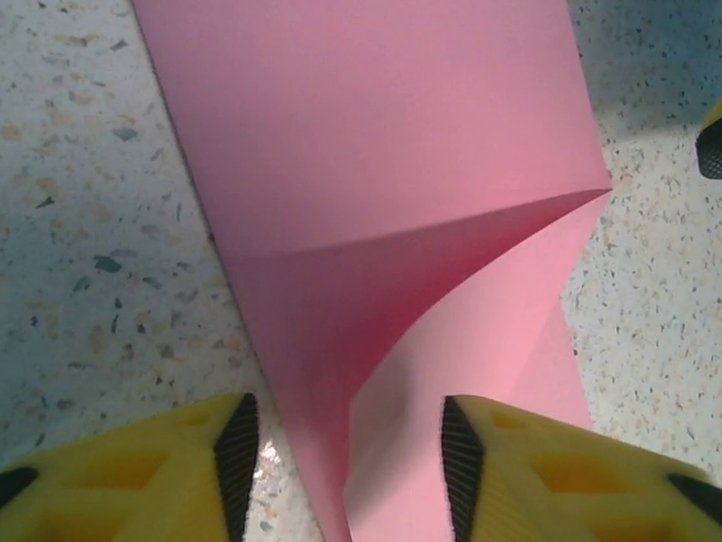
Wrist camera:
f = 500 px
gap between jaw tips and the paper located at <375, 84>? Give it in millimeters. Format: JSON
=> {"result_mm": 80}
